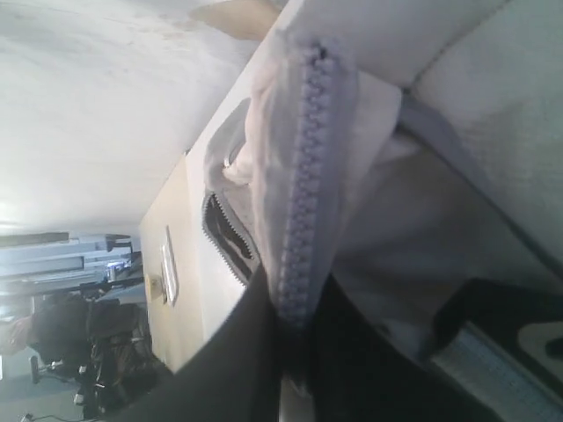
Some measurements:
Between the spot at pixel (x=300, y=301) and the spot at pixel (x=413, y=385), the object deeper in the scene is the spot at pixel (x=300, y=301).
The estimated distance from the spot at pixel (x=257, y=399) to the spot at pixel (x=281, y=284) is 1.2in.
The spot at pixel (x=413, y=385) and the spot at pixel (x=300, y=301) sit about 1.3in from each other.
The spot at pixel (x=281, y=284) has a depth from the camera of 3.5in.
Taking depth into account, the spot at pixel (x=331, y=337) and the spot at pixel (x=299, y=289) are 0.5in apart.
